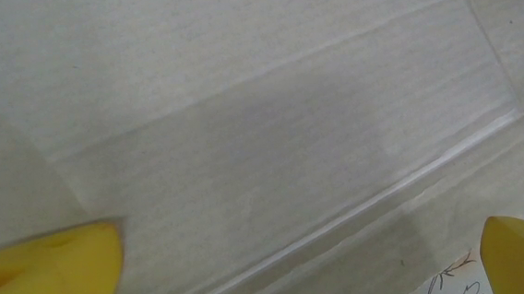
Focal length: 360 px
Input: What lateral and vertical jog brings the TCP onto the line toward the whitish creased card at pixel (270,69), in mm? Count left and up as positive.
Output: (+9, +32)
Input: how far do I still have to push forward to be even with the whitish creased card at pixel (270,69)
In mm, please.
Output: 41
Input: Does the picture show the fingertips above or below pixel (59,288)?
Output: above
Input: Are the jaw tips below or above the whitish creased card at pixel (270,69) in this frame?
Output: below
